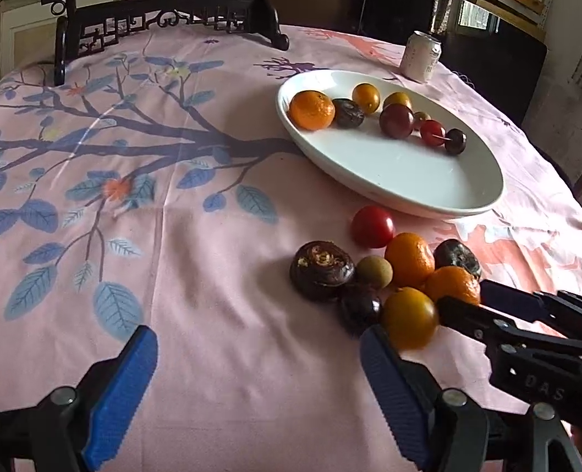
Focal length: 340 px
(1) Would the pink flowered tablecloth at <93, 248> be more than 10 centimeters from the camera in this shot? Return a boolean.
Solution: True
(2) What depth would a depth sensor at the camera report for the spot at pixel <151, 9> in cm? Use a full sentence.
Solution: The depth of the spot at pixel <151, 9> is 41 centimeters.
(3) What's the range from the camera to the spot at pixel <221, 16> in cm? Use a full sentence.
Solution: From where the picture was taken, the spot at pixel <221, 16> is about 50 centimeters away.
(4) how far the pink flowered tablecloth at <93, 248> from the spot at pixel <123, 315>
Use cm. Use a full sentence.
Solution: The estimated distance from the spot at pixel <123, 315> to the pink flowered tablecloth at <93, 248> is 6 centimeters.
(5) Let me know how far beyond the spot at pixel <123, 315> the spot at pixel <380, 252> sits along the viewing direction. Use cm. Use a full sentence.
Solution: The difference in camera distance, the spot at pixel <380, 252> minus the spot at pixel <123, 315>, is 7 centimeters.
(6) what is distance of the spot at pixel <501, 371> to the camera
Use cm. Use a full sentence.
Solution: The distance between the lens and the spot at pixel <501, 371> is 12 centimeters.
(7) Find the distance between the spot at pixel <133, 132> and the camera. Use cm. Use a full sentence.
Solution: The scene depth at the spot at pixel <133, 132> is 29 centimeters.
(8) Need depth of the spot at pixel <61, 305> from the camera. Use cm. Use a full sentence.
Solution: As far as I can tell, the spot at pixel <61, 305> is 17 centimeters from the camera.
